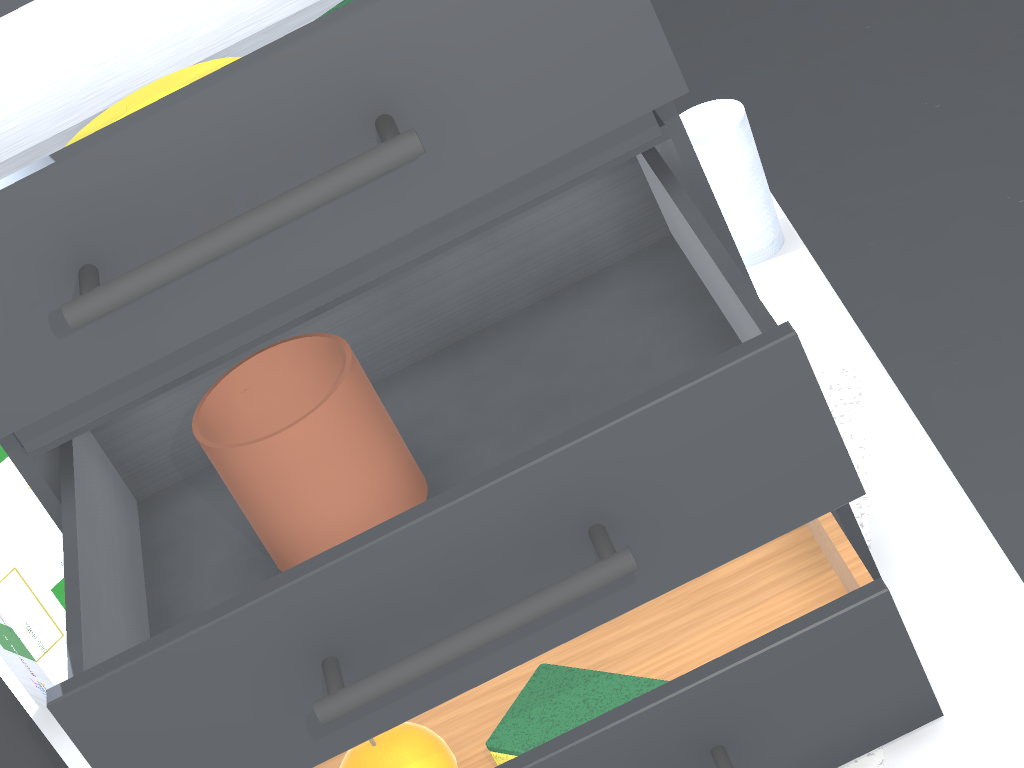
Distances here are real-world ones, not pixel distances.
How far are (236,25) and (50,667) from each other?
536mm

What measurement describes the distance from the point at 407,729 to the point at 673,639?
0.173 m

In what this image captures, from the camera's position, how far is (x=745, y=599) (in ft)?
4.219

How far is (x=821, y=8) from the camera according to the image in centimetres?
361.1

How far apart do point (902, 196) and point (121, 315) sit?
2.292 meters

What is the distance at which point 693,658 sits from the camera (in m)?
1.263

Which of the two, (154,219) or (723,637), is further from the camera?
(723,637)

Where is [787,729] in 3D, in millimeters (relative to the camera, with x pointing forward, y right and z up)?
(1128, 144, -181)

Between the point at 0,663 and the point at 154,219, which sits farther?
the point at 0,663

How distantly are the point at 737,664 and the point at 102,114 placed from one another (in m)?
0.422

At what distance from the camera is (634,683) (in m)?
1.216

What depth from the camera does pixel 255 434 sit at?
113.2 centimetres

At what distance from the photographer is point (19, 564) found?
1.440 m

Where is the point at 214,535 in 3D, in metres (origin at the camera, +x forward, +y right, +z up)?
(1.173, -0.162, -0.083)

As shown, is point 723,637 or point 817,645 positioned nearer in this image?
point 817,645

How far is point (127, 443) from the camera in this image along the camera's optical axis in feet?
4.000

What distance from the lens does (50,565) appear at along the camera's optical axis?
145.6cm

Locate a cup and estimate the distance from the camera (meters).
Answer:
(735, 176), 1.556 meters
